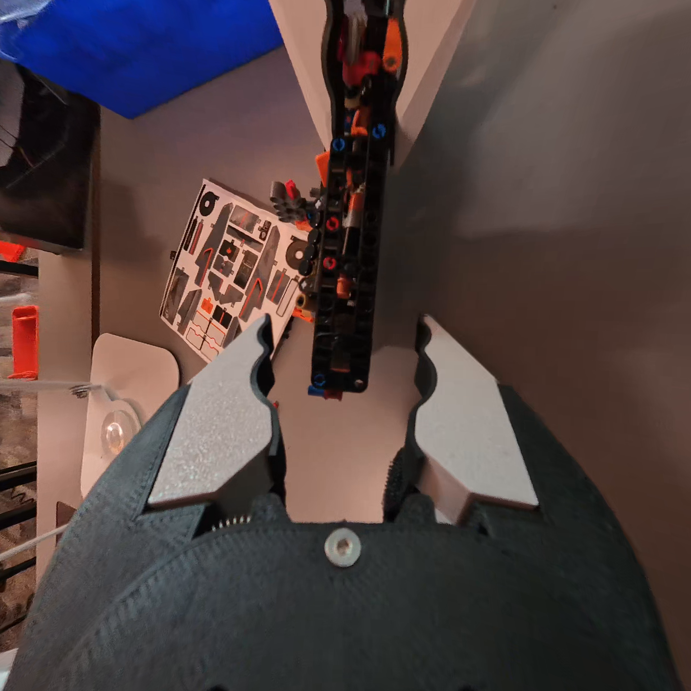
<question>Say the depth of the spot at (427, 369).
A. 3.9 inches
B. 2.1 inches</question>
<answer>A</answer>
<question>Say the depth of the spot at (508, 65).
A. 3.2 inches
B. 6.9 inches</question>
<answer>B</answer>
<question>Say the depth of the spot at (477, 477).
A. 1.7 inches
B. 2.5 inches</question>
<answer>B</answer>
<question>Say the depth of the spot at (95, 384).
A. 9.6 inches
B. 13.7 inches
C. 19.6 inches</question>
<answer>B</answer>
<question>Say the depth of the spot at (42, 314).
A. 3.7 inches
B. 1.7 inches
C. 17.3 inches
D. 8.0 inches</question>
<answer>C</answer>
